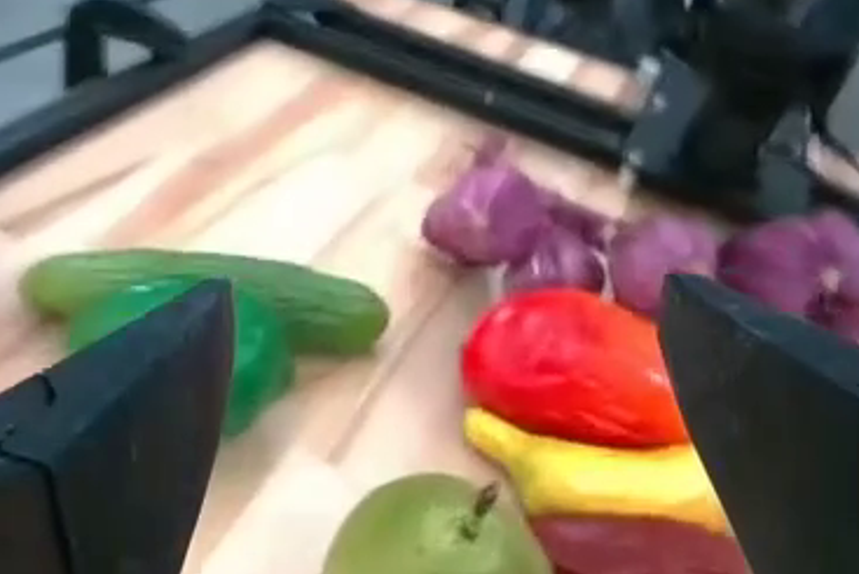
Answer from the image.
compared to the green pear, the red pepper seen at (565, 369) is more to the right in this shot.
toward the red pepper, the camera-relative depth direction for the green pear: farther
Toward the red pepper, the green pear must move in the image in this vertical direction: up.
